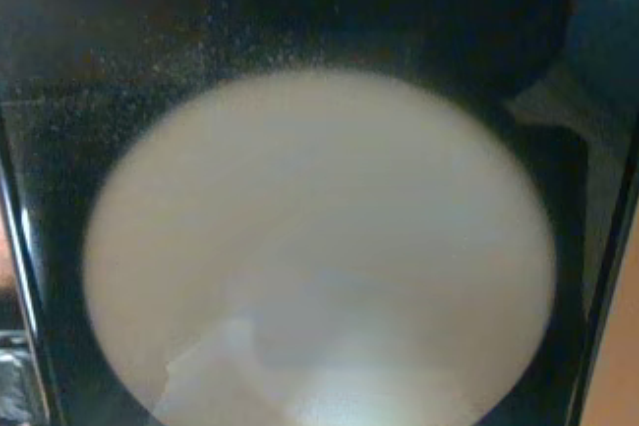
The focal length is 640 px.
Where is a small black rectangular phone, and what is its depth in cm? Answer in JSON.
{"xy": [319, 85], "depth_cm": 6.9}
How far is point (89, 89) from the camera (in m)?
0.07
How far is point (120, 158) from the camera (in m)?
0.07
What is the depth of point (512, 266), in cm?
7.7
